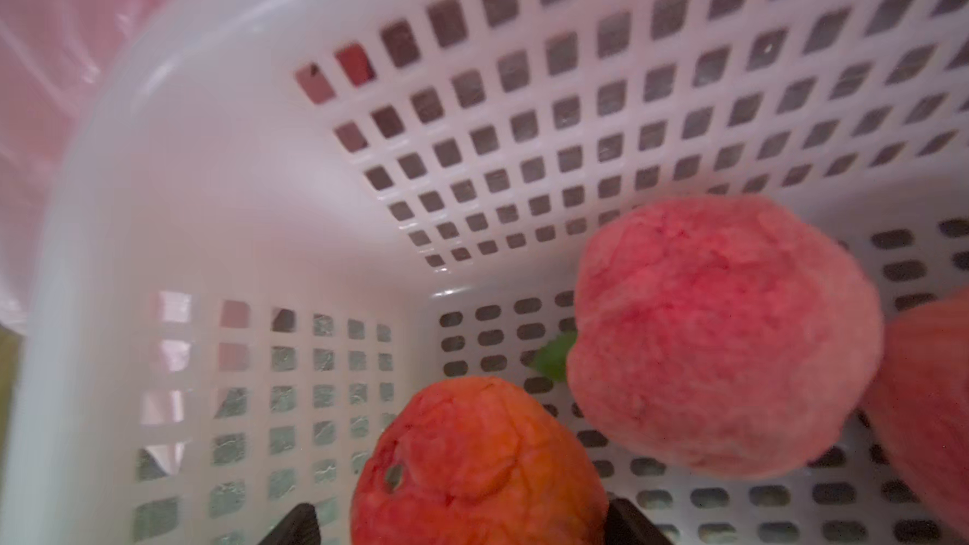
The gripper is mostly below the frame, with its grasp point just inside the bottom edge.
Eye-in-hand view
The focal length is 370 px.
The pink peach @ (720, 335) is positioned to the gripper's right.
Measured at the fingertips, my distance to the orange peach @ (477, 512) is 2 centimeters.
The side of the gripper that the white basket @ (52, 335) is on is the left.
